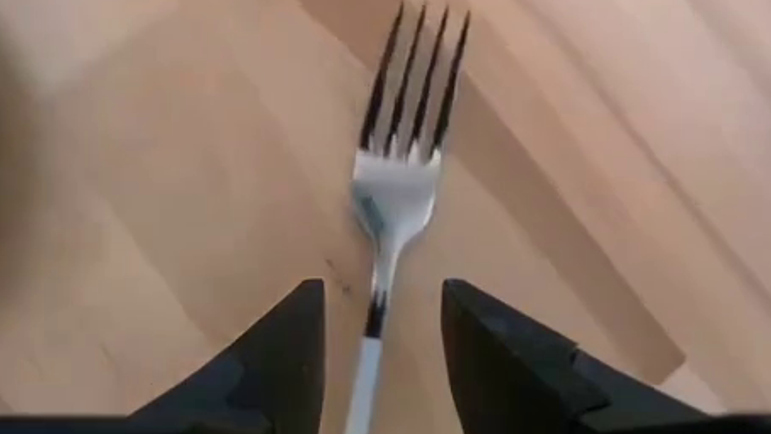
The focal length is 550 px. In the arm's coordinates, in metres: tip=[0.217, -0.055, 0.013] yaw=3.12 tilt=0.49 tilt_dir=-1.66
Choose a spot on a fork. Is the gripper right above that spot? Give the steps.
Fork: pixel (397, 166)
Spot straight below the gripper: (370, 292)
Gap right in the picture ≈ 0.007 m
Gap up in the picture ≈ 0.034 m
Picture right, in the arm's axes = (cos(yaw), sin(yaw)) = (cos(3.12), sin(3.12)) = (-1.000, 0.022)
Picture up, in the arm's axes = (-sin(yaw), cos(yaw)) = (-0.022, -1.000)
Move = gap right · picture right + gap up · picture up = 0.007 · (-1.000, 0.022) + 0.034 · (-0.022, -1.000) = (-0.008, -0.034) m
New position = tip + move = (0.217, -0.055) + (-0.008, -0.034) = (0.209, -0.089) m
Distance to move = √((-0.008)² + (-0.034)²) = 0.035 m
Lined up (within 0.02 m)? 0.035 ≥ 0.02, so no
